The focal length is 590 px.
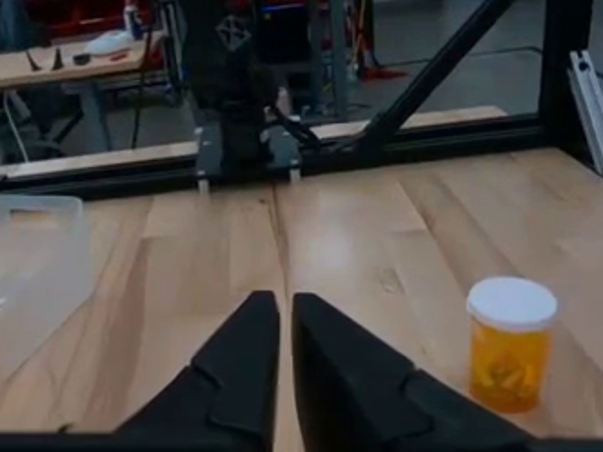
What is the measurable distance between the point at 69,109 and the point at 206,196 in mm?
3091

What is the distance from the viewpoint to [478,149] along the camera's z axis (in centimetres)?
71.6

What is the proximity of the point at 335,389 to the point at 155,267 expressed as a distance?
480 millimetres

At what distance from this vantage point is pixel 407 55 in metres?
4.212

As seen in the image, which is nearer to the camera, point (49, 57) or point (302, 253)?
point (302, 253)

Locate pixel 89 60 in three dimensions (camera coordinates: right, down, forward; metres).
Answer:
(-0.809, -0.632, 2.165)

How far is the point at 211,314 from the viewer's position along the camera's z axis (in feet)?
1.501

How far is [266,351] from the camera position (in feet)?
0.263

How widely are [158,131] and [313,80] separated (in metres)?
0.871

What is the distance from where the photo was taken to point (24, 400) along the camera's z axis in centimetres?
37.4

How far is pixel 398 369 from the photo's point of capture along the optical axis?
7.5 centimetres

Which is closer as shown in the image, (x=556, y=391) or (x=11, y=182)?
(x=556, y=391)

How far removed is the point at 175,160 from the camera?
2.432ft

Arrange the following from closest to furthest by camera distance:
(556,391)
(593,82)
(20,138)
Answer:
(556,391) → (593,82) → (20,138)

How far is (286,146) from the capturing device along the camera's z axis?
707 mm

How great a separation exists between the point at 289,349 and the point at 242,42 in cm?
36.5

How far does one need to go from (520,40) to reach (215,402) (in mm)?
4682

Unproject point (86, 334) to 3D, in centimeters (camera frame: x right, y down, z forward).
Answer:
(-16.9, 8.5, 44.5)

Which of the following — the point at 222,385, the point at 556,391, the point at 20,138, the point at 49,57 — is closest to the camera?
the point at 222,385

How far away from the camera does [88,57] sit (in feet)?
7.361

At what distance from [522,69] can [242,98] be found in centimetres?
340.6

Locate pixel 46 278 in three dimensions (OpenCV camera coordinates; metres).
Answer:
(-0.199, 0.041, 0.438)

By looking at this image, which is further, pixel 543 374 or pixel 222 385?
pixel 543 374
